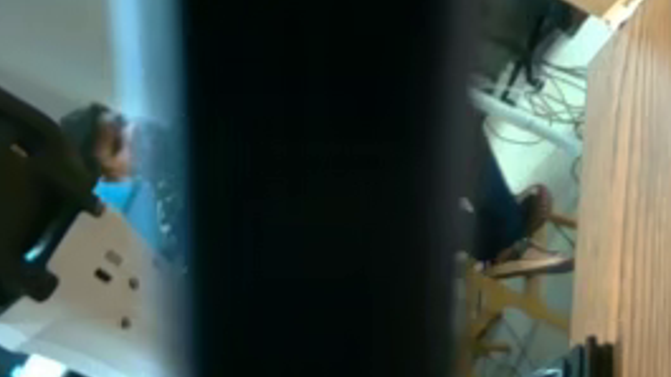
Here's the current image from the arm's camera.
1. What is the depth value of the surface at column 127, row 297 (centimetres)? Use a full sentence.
The camera is separated from the surface at column 127, row 297 by 38.1 cm.
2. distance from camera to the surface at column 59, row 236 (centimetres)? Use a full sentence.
From where the picture was taken, the surface at column 59, row 236 is about 37.0 cm away.
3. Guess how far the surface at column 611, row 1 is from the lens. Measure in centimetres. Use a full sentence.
From the lens, the surface at column 611, row 1 is about 76.7 cm away.
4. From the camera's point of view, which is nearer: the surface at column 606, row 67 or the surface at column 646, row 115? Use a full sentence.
Depth-wise, of the surface at column 606, row 67 and the surface at column 646, row 115, the nearer is the surface at column 646, row 115.
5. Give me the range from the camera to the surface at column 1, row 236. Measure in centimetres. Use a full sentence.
Along the camera's viewing axis, the surface at column 1, row 236 is 34.9 cm out.
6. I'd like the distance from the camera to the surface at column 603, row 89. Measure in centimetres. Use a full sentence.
The surface at column 603, row 89 sits 75.6 cm from the camera.
